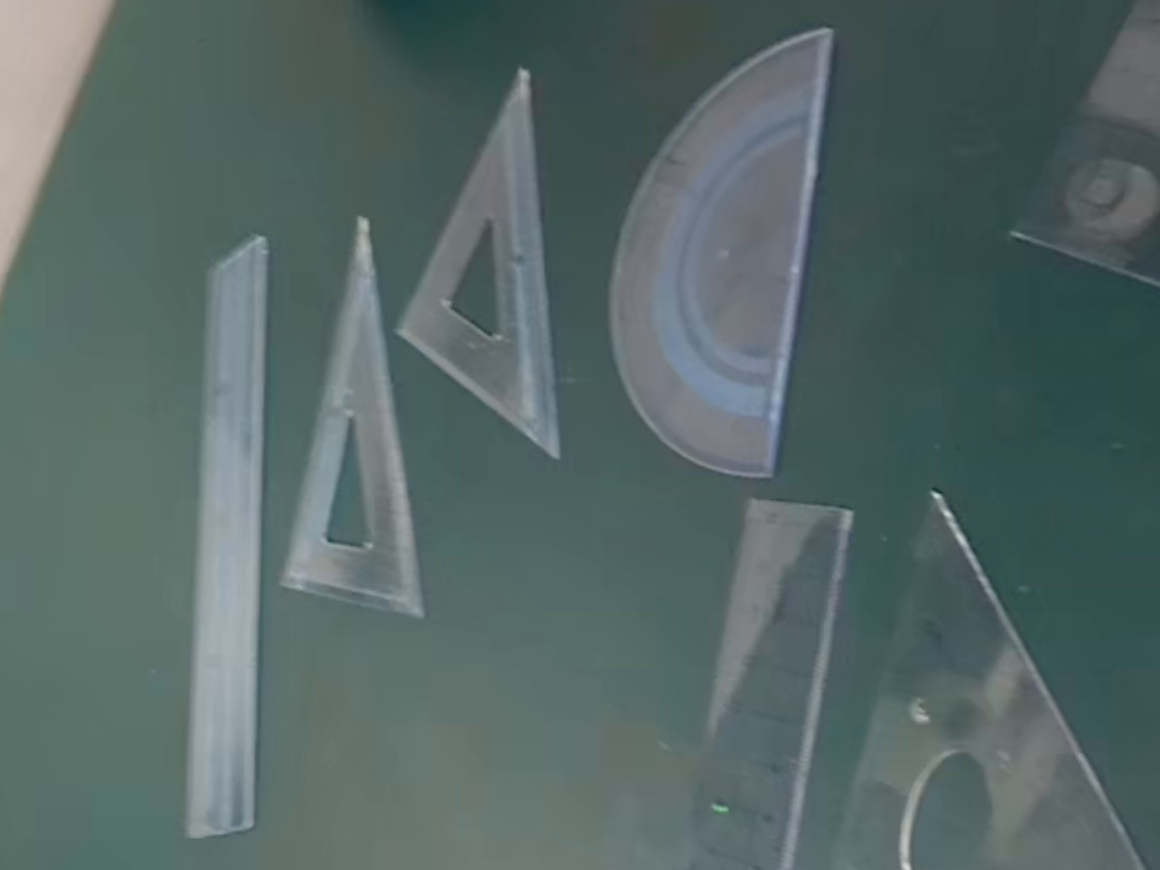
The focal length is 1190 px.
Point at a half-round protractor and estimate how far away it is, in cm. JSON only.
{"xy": [711, 259], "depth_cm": 30.5}
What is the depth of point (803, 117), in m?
0.296
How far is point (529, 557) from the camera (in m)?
0.325
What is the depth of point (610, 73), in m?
0.349
